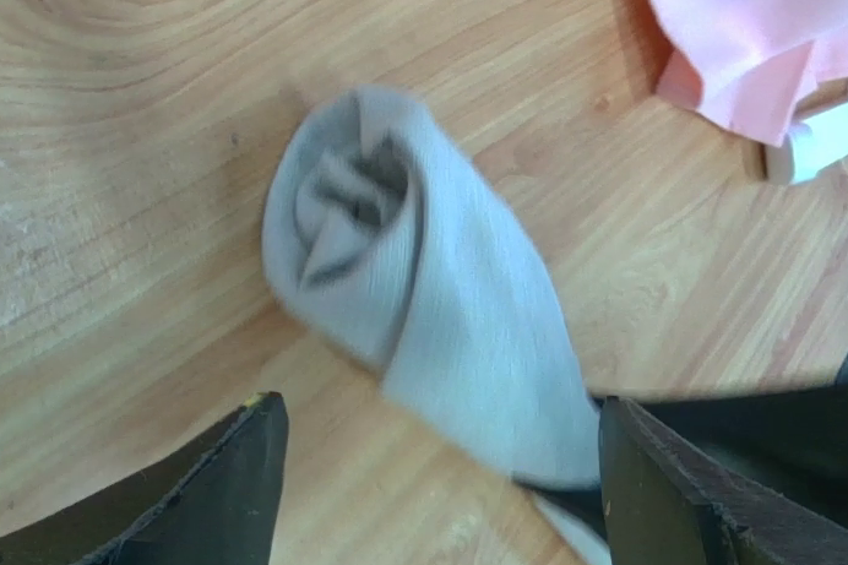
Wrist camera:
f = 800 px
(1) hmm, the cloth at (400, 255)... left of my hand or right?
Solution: That's left.
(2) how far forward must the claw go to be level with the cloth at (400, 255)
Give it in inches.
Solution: 1.9 inches from the fingertips.
